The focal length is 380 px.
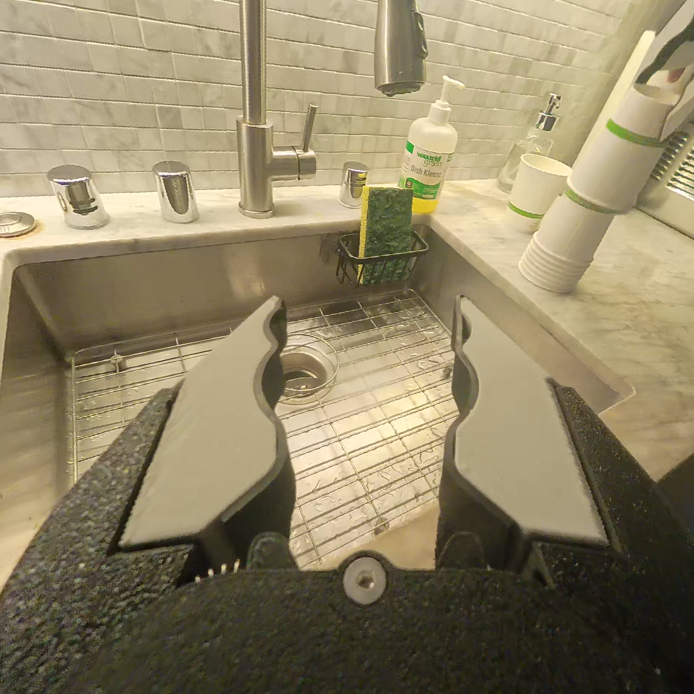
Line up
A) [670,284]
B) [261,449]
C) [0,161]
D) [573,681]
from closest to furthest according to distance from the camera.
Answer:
1. [573,681]
2. [261,449]
3. [0,161]
4. [670,284]

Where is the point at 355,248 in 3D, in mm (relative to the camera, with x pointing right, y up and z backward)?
(20, 167, -624)

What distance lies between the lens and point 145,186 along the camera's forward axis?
1.808 feet

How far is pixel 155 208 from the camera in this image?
1.725 feet

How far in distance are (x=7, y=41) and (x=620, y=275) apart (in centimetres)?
84.5

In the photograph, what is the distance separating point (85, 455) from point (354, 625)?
0.51 m

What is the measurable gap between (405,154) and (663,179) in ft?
2.10

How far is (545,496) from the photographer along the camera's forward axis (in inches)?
2.56

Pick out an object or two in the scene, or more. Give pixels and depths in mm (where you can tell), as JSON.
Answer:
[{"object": "sink", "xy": [33, 305], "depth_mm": 472}, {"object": "drain", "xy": [304, 365], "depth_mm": 623}, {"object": "black wire caddy", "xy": [384, 261]}, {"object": "marble counter", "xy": [684, 329], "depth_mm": 502}, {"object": "green-yellow sponge", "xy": [387, 223], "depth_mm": 595}, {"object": "white pump bottle", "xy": [430, 155], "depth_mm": 570}]

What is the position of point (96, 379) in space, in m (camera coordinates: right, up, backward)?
(-0.324, -0.041, -0.524)

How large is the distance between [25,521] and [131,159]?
1.430 feet

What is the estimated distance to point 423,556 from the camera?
0.26 meters

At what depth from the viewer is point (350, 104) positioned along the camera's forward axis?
583 millimetres

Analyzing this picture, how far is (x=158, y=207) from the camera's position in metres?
0.53

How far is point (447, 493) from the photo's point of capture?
0.262ft

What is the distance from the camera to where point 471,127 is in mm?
705

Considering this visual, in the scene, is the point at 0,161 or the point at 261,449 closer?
the point at 261,449

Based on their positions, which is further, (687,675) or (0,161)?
(0,161)
